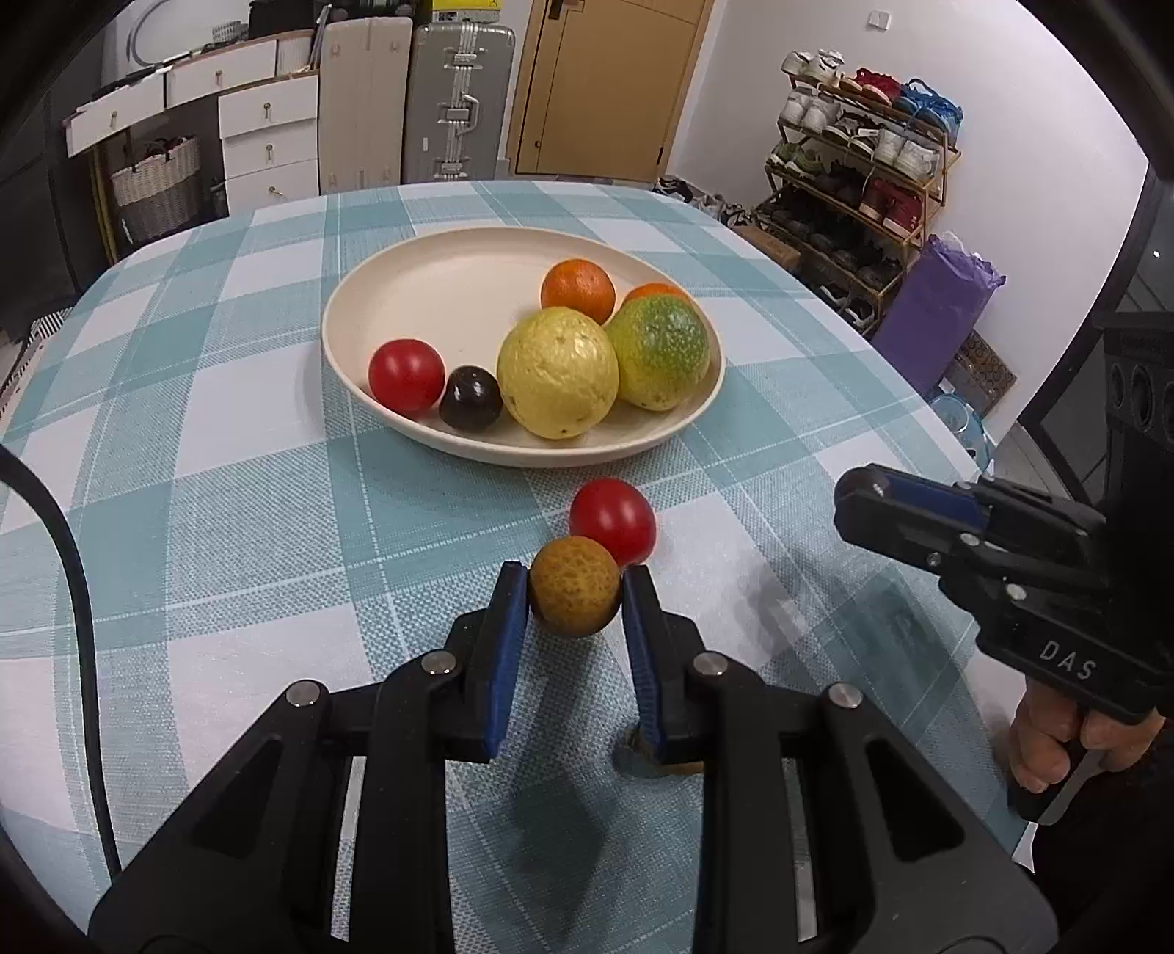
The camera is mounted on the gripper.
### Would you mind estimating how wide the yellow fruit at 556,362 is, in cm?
That'd be about 4.5cm.

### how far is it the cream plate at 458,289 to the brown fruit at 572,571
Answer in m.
Around 0.192m.

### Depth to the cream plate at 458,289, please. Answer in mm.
The cream plate at 458,289 sits about 243mm away.

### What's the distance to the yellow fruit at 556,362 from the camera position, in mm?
The yellow fruit at 556,362 sits about 152mm away.

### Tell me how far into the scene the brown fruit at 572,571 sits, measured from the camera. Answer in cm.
About 11.5cm from the camera.

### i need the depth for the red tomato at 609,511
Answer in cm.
I'd say 14.1cm.

